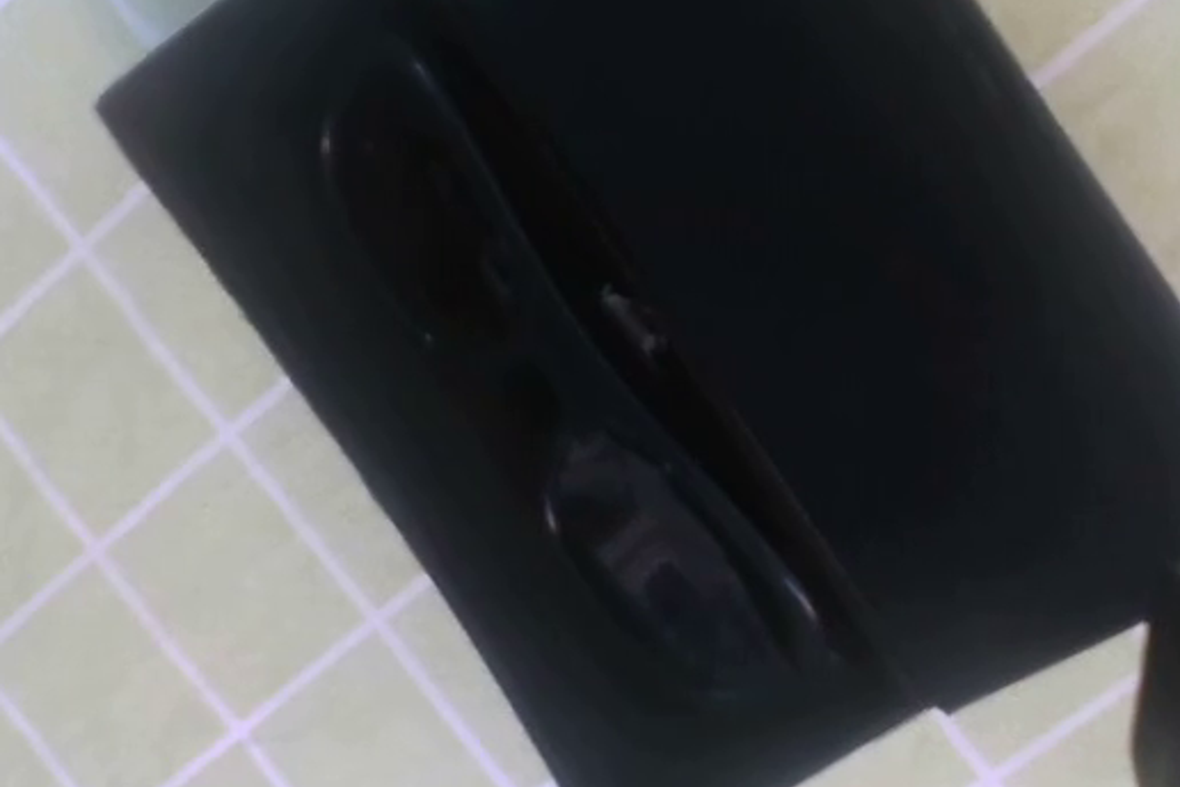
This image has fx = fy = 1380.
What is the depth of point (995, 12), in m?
0.250
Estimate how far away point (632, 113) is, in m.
0.219
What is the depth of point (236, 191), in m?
0.242
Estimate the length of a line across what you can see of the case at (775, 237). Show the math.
Physical size ≈ 13.2 cm
Opposite edges: (381, 505), (1021, 71)
Apparent size = √((1021 − 381)² + (505 − 71)²) = 773 px
